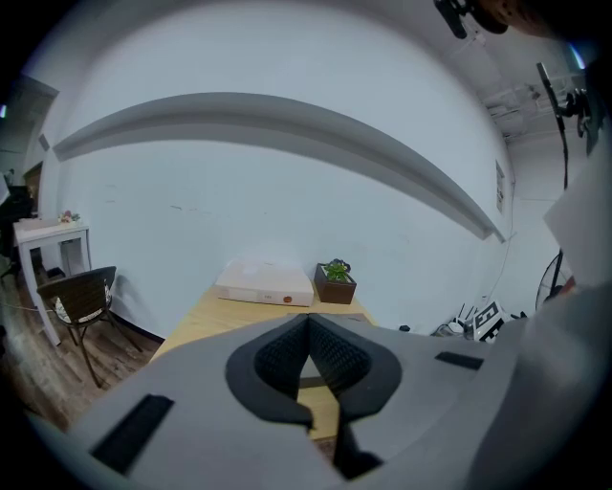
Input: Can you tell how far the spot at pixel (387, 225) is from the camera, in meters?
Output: 0.74 meters.
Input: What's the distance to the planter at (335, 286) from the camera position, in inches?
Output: 21 inches.
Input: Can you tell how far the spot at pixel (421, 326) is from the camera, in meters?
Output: 0.98 meters.
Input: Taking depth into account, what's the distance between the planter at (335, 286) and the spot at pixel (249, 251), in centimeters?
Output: 42 centimeters.
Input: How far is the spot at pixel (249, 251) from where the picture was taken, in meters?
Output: 0.65 meters.
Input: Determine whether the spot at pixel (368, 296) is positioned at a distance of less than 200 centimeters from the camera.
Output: Yes.
